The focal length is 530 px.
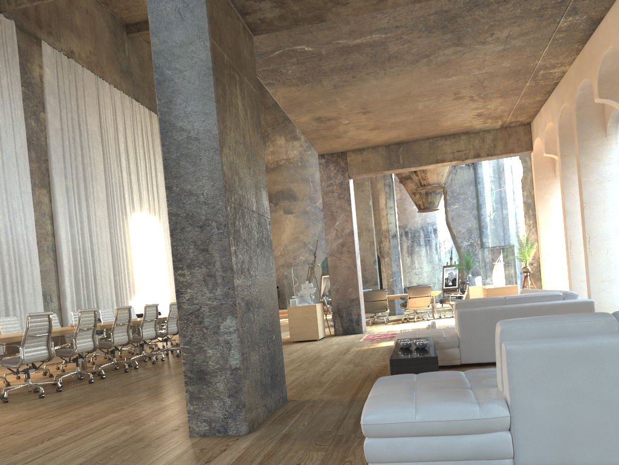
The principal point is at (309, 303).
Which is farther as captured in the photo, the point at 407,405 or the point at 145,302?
the point at 145,302

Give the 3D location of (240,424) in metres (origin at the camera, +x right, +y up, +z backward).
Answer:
(-0.48, -0.84, -3.71)

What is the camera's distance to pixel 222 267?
3.69m

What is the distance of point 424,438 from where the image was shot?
2.51 m

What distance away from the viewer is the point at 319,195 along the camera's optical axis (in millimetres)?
25425

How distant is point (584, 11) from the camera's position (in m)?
6.07

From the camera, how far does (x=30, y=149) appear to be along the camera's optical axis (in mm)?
14228

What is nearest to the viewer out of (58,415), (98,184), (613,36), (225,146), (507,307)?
(225,146)

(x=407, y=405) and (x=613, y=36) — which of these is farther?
(x=613, y=36)

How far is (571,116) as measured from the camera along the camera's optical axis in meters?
8.44

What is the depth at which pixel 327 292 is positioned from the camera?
16767 millimetres

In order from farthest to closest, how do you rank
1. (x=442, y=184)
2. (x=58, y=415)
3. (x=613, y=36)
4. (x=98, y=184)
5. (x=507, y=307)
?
1. (x=98, y=184)
2. (x=442, y=184)
3. (x=613, y=36)
4. (x=507, y=307)
5. (x=58, y=415)

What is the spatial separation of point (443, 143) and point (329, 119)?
2.95 meters

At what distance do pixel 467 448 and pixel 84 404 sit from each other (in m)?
4.45

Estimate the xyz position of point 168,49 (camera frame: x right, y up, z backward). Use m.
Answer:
(-0.99, 1.78, -3.71)

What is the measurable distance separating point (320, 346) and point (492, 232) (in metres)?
45.5

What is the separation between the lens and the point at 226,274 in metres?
3.69

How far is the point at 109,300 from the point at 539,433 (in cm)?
1631

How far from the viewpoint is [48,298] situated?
1442 centimetres

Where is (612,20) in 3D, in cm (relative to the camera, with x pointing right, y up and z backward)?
(344, 323, -604)

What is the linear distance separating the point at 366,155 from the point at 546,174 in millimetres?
3579

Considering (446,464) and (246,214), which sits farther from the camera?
(246,214)

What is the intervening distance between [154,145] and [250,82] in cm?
1768
